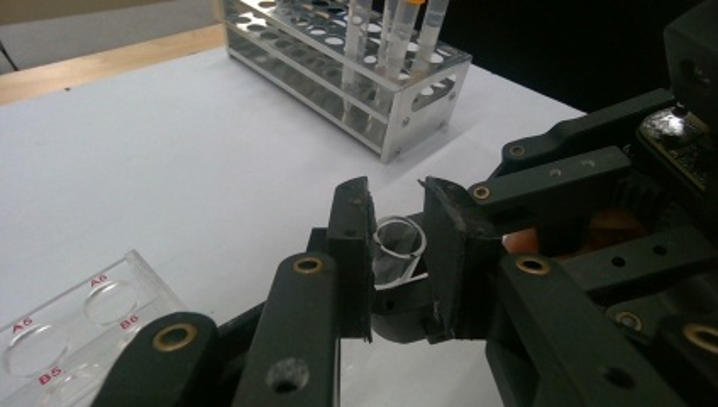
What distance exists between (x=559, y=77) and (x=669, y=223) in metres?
0.856

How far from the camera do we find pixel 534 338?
0.190 ft

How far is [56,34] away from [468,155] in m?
2.249

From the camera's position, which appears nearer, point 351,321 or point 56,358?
point 351,321

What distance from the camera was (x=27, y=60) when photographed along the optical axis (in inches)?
51.51

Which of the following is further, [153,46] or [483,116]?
[153,46]

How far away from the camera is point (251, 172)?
294mm

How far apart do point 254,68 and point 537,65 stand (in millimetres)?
721

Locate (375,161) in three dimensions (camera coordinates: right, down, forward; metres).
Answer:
(0.014, -0.036, 0.320)

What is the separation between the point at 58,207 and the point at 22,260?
0.043m

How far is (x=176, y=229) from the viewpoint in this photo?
247mm

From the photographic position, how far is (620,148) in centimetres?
13.0

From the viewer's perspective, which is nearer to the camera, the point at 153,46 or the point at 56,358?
the point at 56,358

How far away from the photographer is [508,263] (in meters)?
0.073

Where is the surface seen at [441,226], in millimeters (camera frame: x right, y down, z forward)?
(20, 6, 91)

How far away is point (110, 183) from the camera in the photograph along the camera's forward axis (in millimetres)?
268

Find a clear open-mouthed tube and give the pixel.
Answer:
(398, 250)

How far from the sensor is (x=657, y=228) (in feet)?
0.362
